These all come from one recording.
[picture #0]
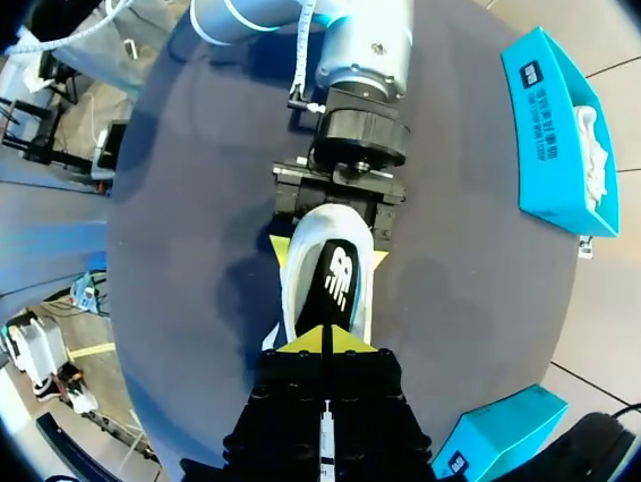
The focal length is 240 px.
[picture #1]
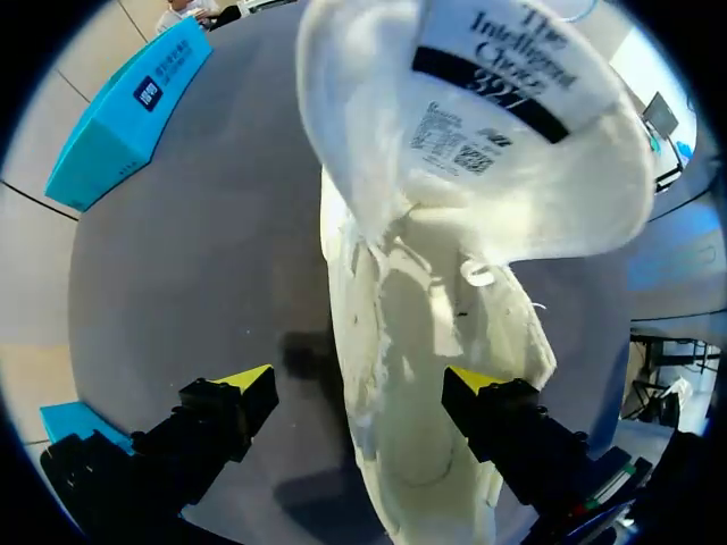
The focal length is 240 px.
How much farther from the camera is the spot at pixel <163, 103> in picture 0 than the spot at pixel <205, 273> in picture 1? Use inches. 2.2 in.
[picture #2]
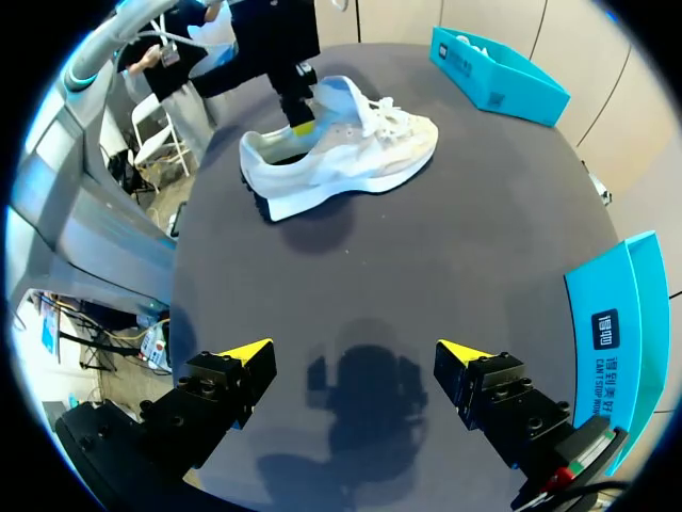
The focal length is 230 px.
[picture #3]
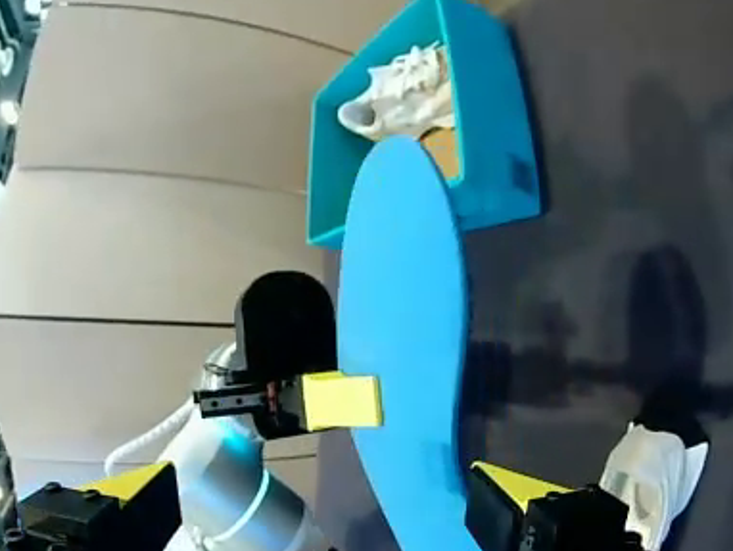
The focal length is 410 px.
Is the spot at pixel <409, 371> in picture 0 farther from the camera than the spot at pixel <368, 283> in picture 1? Yep.
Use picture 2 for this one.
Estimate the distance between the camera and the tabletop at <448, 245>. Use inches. 10.9 in.
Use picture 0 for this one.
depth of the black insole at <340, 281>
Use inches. 9.3 in.
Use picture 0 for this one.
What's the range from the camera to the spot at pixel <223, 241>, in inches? 10.5 in.
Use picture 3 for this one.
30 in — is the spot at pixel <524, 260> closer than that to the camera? Yep.
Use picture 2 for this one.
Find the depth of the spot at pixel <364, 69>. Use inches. 18.1 in.
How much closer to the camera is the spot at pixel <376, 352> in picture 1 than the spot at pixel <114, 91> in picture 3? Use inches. 49.0 in.
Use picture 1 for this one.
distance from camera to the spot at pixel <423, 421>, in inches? 5.5 in.
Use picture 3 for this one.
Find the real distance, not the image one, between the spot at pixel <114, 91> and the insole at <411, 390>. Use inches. 74.2 in.
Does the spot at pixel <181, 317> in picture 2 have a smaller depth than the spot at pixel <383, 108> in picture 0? Nope.
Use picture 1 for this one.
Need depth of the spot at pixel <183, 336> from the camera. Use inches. 7.0 in.
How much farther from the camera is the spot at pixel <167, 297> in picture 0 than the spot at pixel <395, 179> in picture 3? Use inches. 3.7 in.
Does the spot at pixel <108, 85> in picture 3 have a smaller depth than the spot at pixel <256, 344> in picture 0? Nope.
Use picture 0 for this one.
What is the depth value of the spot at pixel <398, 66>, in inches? 6.8 in.
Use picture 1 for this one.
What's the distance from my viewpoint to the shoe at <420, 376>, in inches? 5.8 in.
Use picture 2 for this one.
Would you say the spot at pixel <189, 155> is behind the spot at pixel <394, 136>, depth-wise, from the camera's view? Yep.
